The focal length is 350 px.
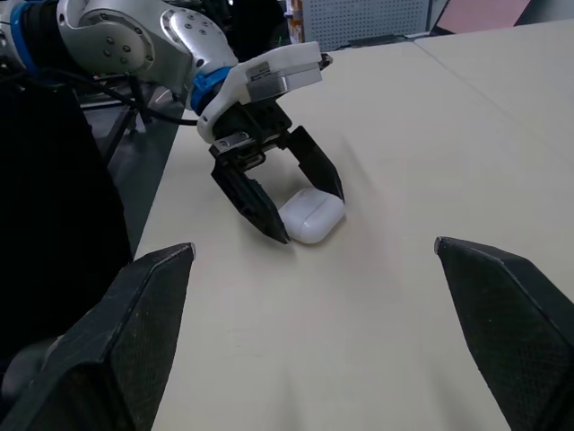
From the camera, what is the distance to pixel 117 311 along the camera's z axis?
63 mm

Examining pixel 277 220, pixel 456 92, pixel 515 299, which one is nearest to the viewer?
pixel 515 299

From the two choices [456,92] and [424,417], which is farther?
[456,92]

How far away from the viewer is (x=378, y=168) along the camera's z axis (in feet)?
1.122

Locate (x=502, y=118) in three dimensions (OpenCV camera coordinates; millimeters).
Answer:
(250, -115, 407)

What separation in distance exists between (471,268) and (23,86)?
0.366 m

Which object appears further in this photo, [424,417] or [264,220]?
[264,220]

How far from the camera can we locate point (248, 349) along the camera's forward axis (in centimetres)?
21.0

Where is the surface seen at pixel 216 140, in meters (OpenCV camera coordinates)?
(-0.055, -0.056, 0.261)

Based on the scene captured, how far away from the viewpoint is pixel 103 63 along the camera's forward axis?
0.930 ft

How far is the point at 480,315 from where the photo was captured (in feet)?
0.270

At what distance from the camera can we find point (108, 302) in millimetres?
66

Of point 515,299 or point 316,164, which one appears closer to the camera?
point 515,299

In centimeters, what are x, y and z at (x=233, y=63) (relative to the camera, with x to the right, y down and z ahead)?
(-4.6, -12.3, 28.1)

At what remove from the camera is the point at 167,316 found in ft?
0.261

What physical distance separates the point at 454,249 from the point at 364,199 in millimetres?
215

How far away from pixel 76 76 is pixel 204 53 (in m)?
0.118

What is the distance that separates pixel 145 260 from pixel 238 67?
18.6cm

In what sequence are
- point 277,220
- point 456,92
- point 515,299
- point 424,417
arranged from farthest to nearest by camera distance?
point 456,92, point 277,220, point 424,417, point 515,299

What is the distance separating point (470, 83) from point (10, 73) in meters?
0.539

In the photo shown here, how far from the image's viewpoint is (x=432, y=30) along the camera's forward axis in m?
1.077

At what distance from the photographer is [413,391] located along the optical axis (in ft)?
0.590
